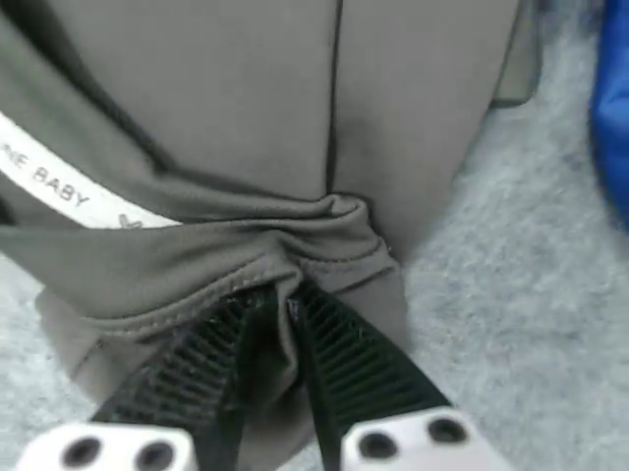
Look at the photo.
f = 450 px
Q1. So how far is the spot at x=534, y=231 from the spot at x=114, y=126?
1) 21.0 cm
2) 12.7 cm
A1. 2)

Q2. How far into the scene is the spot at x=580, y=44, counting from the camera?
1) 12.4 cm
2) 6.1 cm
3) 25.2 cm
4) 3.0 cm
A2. 1)

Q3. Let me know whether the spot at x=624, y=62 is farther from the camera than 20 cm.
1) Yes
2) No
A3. 2)

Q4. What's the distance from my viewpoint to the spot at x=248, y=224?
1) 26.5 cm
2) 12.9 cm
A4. 2)

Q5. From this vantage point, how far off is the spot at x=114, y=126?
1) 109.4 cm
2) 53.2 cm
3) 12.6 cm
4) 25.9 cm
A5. 3)

